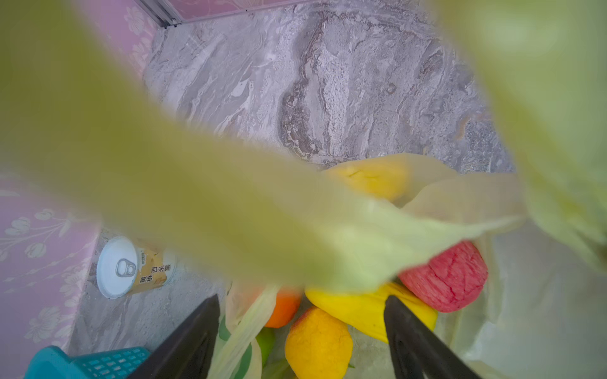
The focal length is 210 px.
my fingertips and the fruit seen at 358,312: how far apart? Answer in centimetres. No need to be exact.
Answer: Roughly 12cm.
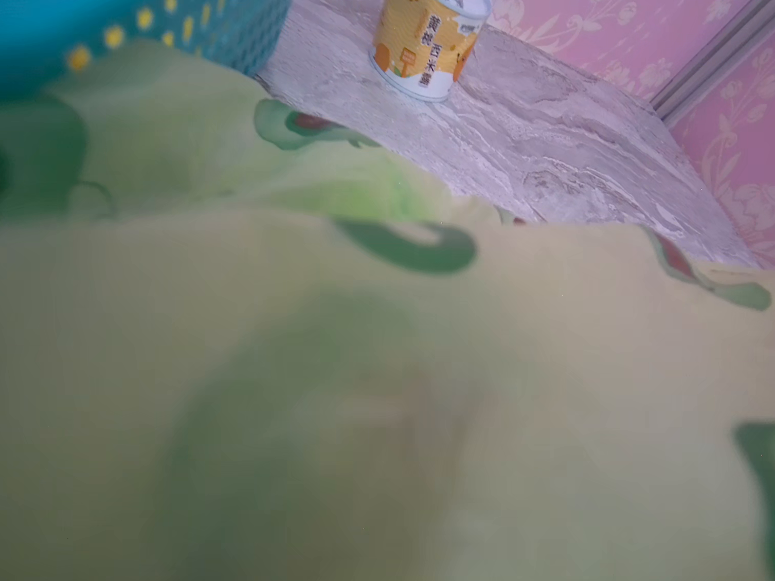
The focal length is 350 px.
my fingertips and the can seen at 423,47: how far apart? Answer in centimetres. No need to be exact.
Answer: Roughly 27cm.
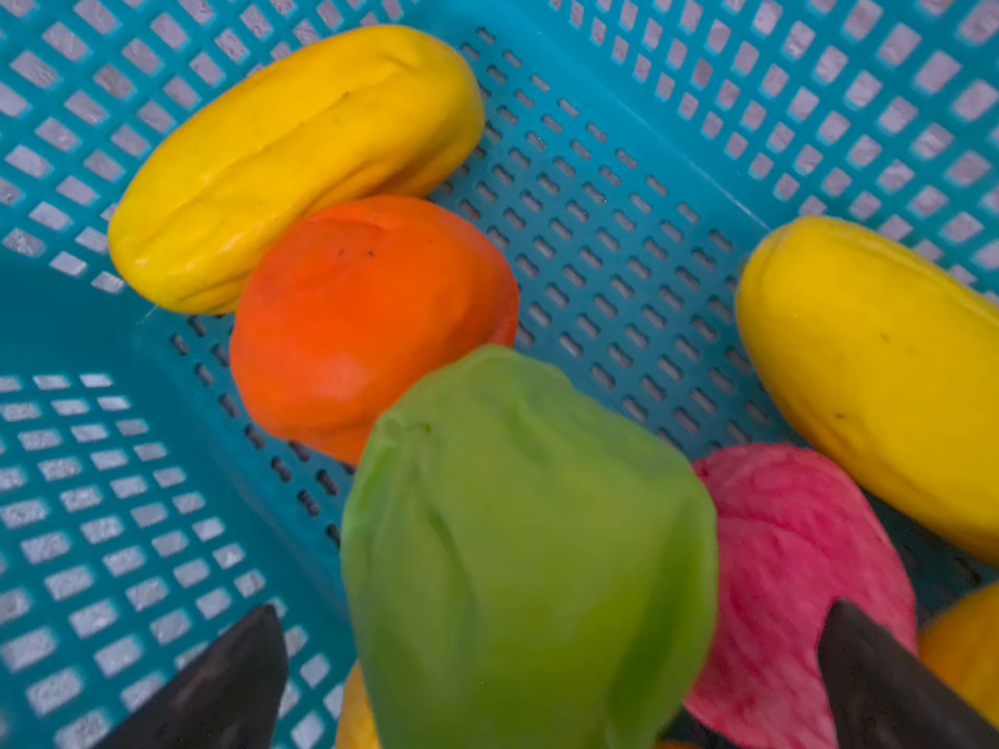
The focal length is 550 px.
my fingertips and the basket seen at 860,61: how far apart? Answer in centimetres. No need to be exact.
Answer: Roughly 14cm.
